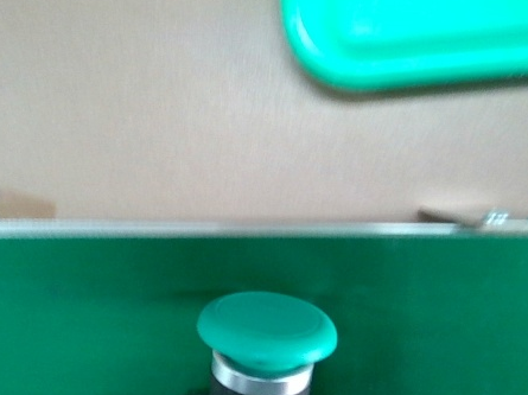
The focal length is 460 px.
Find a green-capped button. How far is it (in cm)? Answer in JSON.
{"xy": [273, 333], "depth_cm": 13.2}
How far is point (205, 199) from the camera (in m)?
0.22
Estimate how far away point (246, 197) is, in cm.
21.5
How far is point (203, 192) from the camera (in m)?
0.21
